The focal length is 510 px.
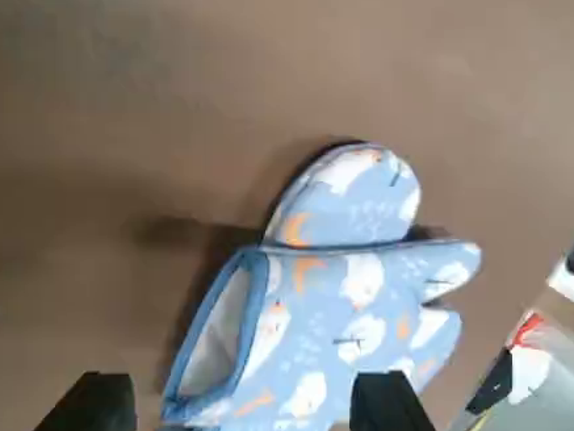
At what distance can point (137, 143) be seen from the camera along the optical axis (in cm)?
24.3

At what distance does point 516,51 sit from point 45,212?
308 millimetres

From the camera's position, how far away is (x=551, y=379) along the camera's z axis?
9.194 ft

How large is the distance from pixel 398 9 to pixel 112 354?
10.01 inches

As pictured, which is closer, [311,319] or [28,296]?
[28,296]

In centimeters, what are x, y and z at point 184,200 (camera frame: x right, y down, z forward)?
(-5.4, -0.8, 27.0)

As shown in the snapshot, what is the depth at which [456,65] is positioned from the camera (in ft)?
1.05

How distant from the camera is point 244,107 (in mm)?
262

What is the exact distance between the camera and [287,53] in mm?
260

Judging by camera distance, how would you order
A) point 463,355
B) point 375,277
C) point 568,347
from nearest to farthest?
point 375,277
point 463,355
point 568,347

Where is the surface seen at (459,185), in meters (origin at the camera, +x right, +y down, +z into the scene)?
(0.128, -0.022, 0.379)

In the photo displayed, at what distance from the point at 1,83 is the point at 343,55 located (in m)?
0.17

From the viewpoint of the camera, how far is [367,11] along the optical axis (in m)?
0.27

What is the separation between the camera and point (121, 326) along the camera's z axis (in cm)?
28.8

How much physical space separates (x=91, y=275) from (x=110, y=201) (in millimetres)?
43

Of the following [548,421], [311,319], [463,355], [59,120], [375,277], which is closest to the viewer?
[59,120]

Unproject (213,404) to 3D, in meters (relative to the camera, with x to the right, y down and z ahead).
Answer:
(-0.042, 0.108, 0.287)

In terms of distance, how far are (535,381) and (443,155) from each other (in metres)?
2.38

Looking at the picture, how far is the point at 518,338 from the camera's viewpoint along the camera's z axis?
2.03 meters

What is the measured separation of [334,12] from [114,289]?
0.19 metres

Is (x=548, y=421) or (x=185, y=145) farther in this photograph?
(x=548, y=421)

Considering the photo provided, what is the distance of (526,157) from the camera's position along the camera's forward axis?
15.89 inches

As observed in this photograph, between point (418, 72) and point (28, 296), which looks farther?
point (418, 72)
